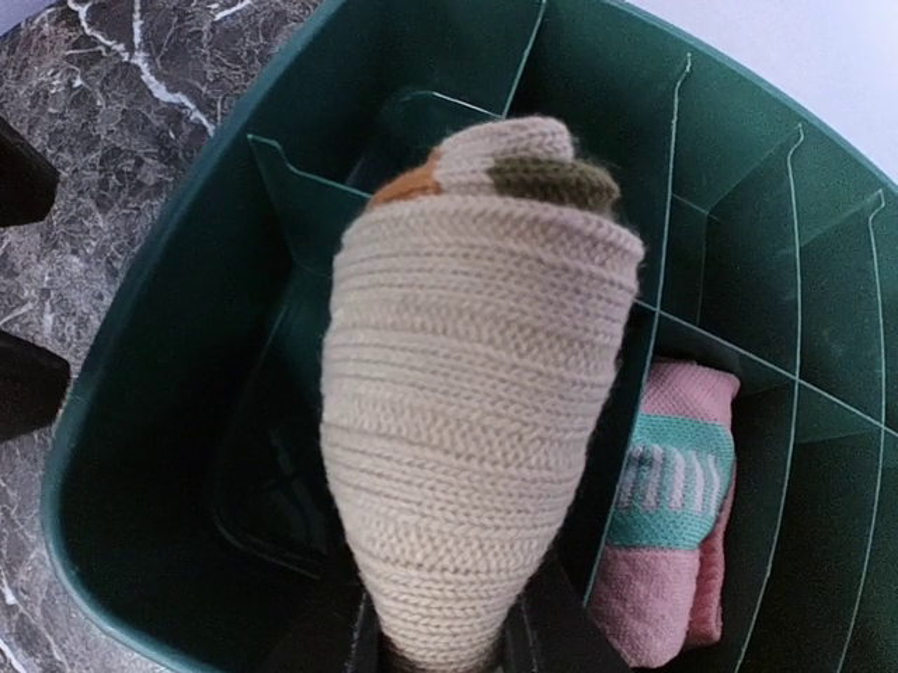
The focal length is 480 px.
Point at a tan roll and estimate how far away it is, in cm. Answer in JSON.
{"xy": [470, 407], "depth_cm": 4.9}
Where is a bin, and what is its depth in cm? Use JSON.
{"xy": [128, 394], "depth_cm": 9.4}
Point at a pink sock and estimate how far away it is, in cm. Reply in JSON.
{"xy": [674, 533], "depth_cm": 11.2}
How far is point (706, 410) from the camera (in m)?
0.129
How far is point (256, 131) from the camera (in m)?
0.111
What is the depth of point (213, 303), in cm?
12.4
